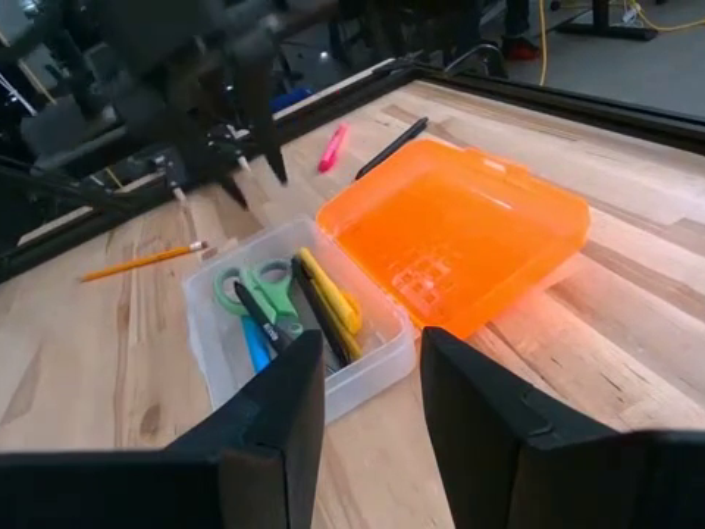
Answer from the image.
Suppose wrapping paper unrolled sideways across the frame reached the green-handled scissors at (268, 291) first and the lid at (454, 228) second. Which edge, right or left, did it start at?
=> left
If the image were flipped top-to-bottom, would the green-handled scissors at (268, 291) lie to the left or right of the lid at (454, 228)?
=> left
